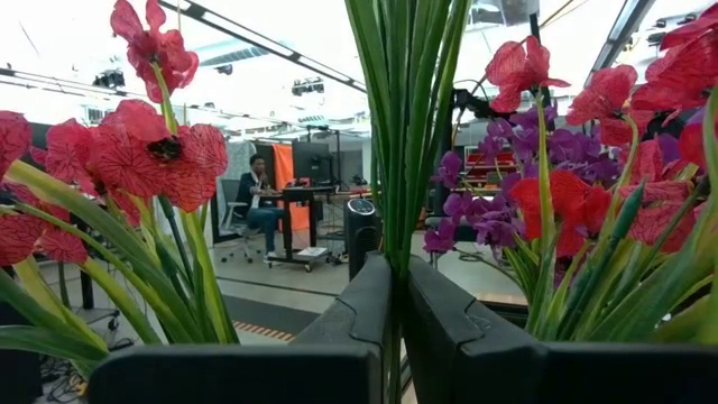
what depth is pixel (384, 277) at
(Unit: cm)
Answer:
8.6
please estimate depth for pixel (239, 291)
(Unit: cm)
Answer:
356.5
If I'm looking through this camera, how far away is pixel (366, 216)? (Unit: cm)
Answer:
155.5
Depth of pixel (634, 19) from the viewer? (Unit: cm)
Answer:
306.0
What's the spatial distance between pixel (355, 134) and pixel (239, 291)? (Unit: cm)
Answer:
238.5
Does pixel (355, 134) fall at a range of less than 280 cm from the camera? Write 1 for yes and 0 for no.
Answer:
0
